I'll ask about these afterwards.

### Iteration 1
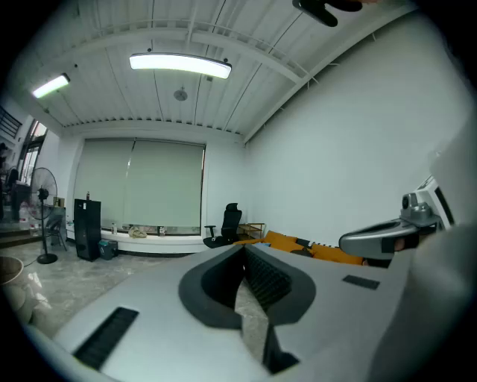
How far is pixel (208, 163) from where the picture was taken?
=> 247 cm
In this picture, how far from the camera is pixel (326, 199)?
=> 104 cm
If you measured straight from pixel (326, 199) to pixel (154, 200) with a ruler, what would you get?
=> 295 cm

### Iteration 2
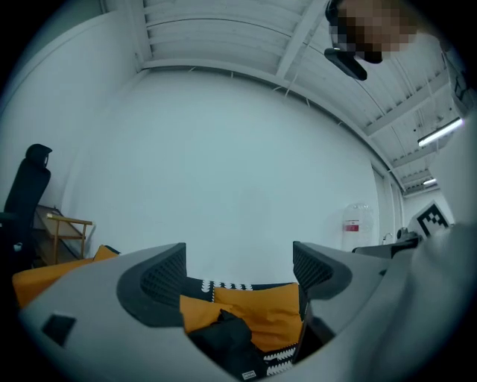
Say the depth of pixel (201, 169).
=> 74 cm
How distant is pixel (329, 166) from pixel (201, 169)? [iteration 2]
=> 126 cm
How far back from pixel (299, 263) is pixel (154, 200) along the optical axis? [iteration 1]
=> 198 cm
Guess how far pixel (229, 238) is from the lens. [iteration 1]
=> 206 cm
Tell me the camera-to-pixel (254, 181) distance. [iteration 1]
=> 246 cm
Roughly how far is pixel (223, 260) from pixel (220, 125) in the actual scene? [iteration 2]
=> 101 cm
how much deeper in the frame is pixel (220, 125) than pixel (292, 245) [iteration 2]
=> 13 cm
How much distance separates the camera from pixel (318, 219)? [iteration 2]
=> 84 cm
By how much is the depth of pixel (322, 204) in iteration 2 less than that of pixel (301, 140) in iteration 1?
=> 49 cm
